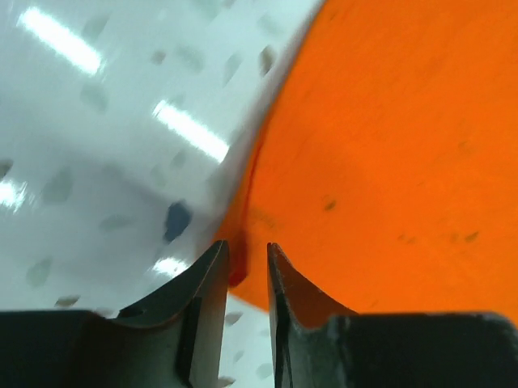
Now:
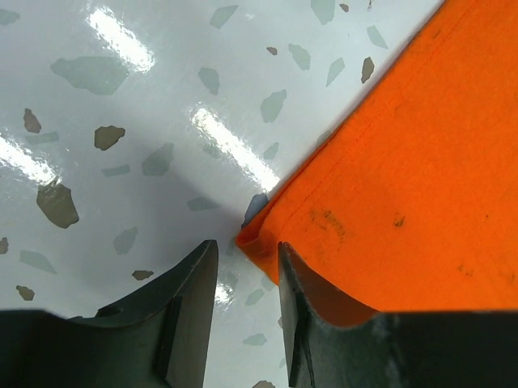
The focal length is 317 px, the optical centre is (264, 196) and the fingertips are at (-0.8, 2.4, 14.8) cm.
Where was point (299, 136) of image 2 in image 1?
[205, 140]
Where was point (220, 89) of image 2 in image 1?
[110, 103]
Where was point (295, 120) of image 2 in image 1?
[197, 124]
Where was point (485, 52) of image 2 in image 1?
[390, 23]
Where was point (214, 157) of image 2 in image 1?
[119, 173]
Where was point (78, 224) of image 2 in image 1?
out of view
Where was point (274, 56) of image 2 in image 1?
[162, 63]
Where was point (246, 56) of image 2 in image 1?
[131, 67]
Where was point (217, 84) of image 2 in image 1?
[105, 99]
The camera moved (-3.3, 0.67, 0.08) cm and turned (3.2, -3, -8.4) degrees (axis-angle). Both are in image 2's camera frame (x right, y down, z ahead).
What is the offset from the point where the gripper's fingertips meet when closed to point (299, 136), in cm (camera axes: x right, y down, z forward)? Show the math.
Same point in image 1: (205, 140)
Lens distortion: small
With the camera's turn undone = (205, 140) rotated by (-3.2, 3, 8.4) degrees = (230, 152)
Parallax in x = 230 - 299 = -69 px
Pixels from centre = 230 - 264 = -34 px
Depth = (focal length · move right - pixels from centre · move ahead) / parallax = (317 · (-3.3) - (-34) · 0.08) / (-69) = (-1046.1 - (-2.72)) / (-69) = -1043.38 / (-69) = 15.1 cm
Right of the camera = (x - centre x) · depth / focal length = (299 - 264) · 15.1 / 317 = 1.7 cm
Down from the camera = (y - centre y) · depth / focal length = (136 - 196) · 15.1 / 317 = -2.9 cm
From the fingertips = (right, down, depth) - fingertips = (1.7, -2.9, 15.1) - (-0.8, 2.4, 14.8) = (2.5, -5.3, 0.3) cm
Would closing now pinch that exact spot? no
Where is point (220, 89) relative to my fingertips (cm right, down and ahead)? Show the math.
Same point in image 1: (110, 103)
Lens distortion: small
With the camera's turn undone = (110, 103) rotated by (-3.2, 3, 8.4) degrees = (145, 104)
Parallax in x = 145 - 220 = -75 px
Pixels from centre = 145 - 264 = -119 px
Depth = (focal length · move right - pixels from centre · move ahead) / parallax = (317 · (-3.3) - (-119) · 0.08) / (-75) = (-1046.1 - (-9.52)) / (-75) = -1036.58 / (-75) = 13.8 cm
Right of the camera = (x - centre x) · depth / focal length = (220 - 264) · 13.8 / 317 = -1.9 cm
Down from the camera = (y - centre y) · depth / focal length = (89 - 196) · 13.8 / 317 = -4.7 cm
From the fingertips = (right, down, depth) - fingertips = (-1.9, -4.7, 13.8) - (-0.8, 2.4, 14.8) = (-1.1, -7.1, -1.0) cm
Would closing now pinch that exact spot? no
